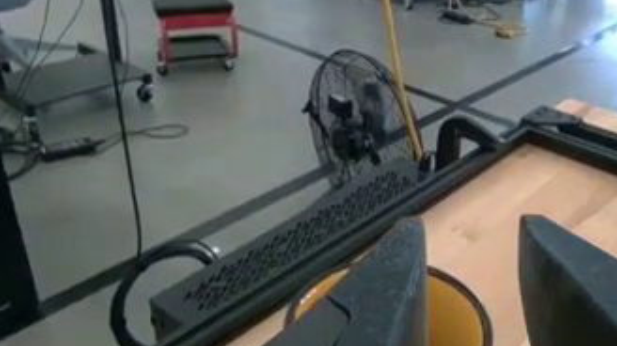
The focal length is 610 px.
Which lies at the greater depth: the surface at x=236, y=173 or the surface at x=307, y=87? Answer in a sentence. In terms of distance to the camera, between the surface at x=236, y=173 and the surface at x=307, y=87 the larger belongs to the surface at x=307, y=87.
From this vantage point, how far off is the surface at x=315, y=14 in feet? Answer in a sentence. In this image, the depth of the surface at x=315, y=14 is roughly 14 feet.
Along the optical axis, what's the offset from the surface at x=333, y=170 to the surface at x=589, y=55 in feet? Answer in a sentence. The front-to-back separation from the surface at x=333, y=170 back to the surface at x=589, y=55 is 5 feet.
